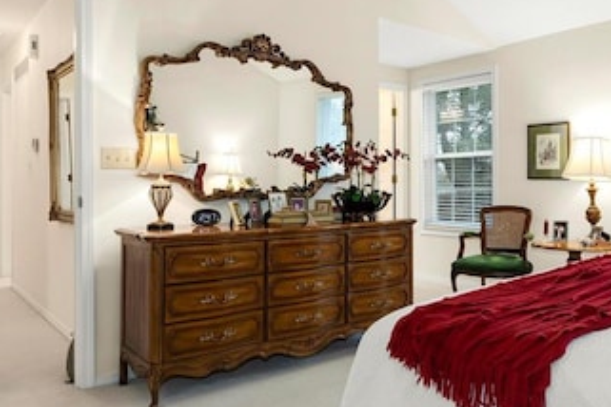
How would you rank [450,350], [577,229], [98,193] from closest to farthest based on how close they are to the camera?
[450,350]
[98,193]
[577,229]

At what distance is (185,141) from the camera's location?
142 inches

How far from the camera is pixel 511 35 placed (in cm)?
495

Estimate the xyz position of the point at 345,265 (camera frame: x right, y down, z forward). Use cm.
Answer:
(25, 37, 359)

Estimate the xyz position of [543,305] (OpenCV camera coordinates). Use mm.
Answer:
(675, 289, 1639)

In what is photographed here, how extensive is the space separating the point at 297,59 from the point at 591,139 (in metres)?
2.20

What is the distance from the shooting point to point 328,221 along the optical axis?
371cm

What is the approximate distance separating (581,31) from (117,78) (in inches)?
136

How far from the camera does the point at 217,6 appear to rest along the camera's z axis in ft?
12.1

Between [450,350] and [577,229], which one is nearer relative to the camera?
[450,350]

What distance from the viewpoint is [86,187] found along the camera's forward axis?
3.35 meters

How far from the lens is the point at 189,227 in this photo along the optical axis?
137 inches

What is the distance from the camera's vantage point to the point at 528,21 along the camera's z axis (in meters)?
4.67

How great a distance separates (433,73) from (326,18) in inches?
84.5

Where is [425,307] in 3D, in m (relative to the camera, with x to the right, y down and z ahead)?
(0.35, 0.30, 1.72)

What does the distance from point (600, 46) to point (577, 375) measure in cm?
391

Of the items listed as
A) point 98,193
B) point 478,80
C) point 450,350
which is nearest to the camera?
point 450,350

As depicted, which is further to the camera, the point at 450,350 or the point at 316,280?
the point at 316,280

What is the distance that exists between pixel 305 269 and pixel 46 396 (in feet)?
4.64

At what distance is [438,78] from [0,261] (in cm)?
512

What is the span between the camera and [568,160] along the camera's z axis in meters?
4.56

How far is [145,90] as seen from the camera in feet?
11.2
